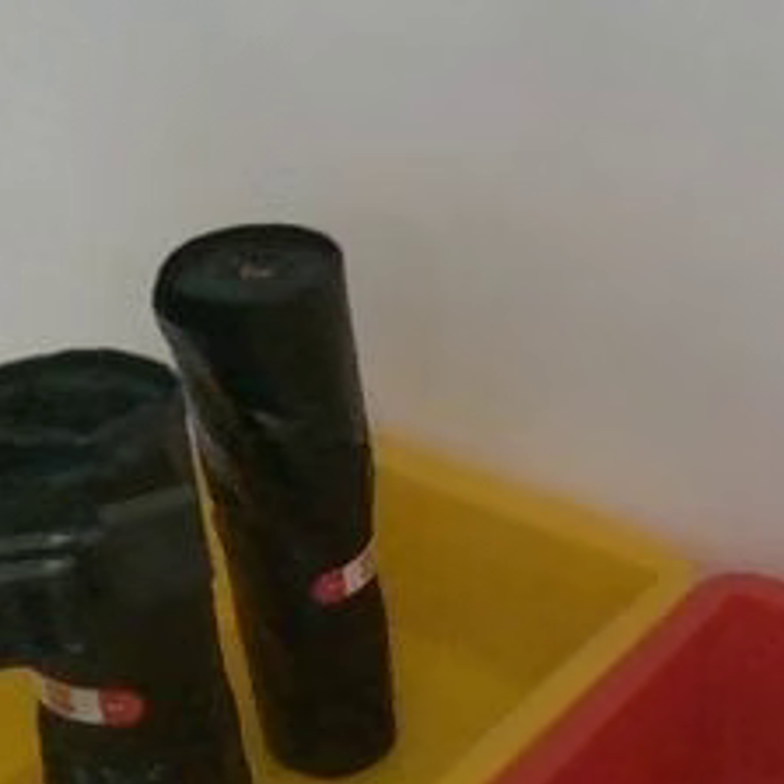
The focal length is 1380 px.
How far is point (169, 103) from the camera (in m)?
0.47
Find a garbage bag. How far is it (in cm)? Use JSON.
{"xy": [138, 771], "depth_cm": 33.2}
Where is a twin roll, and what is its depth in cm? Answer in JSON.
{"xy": [278, 470], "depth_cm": 36.1}
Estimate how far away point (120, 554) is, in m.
0.25
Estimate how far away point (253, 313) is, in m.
0.33
